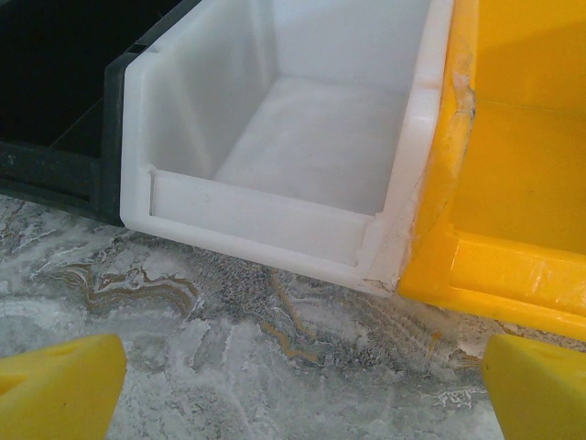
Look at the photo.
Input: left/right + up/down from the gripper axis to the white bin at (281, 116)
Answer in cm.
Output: It's 1.4 centimetres to the left and 3.0 centimetres up.
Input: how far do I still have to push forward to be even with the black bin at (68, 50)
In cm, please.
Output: 19.0 centimetres forward.
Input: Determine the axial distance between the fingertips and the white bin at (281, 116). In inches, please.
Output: Still 7.2 inches.
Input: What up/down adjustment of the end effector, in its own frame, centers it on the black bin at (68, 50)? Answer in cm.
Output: The up/down move of the end effector in its own frame that lines it up with the black bin at (68, 50) is 7.2 centimetres up.
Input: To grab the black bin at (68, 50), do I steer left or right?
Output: I'm going with left.
